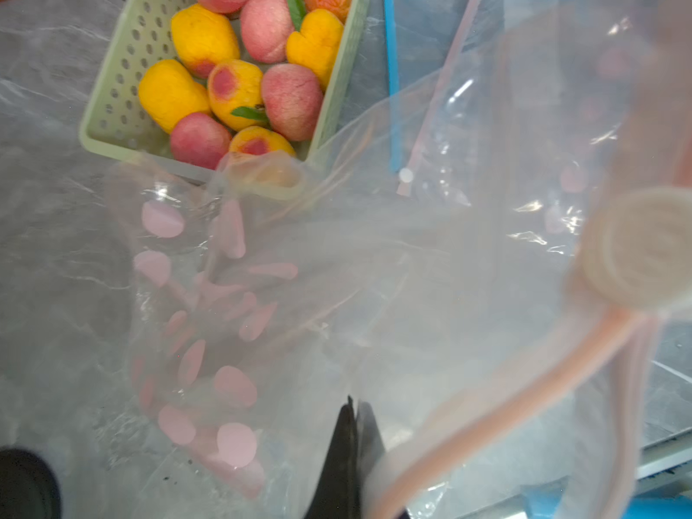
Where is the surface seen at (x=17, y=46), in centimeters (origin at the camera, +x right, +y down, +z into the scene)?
(-41.9, -25.6, 38.5)

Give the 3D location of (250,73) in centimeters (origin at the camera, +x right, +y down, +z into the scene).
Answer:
(-9.3, -17.1, 28.6)

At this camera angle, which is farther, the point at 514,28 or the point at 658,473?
the point at 514,28

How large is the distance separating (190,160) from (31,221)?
0.23m

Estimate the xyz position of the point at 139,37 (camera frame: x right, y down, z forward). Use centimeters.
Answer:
(-20.2, -20.5, 29.2)

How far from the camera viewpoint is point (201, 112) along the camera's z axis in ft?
0.98

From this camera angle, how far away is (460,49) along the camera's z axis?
1.085ft

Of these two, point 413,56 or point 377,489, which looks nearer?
point 377,489

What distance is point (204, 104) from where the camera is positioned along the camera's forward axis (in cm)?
30.0

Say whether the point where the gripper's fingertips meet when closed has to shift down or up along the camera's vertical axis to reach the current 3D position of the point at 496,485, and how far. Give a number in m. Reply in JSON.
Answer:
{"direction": "down", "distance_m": 0.151}

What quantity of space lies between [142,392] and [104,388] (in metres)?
0.07

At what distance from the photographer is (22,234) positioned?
0.35m

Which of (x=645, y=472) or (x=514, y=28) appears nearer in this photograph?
(x=645, y=472)

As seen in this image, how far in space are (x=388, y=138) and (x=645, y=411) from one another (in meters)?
0.36

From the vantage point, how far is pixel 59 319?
330mm

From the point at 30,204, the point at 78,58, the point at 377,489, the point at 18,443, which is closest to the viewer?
the point at 377,489

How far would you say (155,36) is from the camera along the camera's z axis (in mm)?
306

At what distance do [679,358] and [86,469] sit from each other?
0.60m

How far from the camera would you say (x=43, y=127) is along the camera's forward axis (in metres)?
0.36

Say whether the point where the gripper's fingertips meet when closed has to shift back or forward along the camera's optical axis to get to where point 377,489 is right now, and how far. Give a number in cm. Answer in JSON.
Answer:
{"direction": "back", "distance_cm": 3.3}

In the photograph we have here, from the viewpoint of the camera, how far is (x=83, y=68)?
37.2cm

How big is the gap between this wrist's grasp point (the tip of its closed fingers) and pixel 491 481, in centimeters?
26.6

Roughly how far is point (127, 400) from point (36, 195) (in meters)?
0.25

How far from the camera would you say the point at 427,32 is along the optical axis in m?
0.34

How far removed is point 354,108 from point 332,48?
2.44 inches

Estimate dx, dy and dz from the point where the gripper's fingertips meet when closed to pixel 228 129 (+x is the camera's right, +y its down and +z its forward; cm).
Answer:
(-12.6, -17.5, 20.9)

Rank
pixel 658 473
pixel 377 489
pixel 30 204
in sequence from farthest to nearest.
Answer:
pixel 30 204
pixel 658 473
pixel 377 489
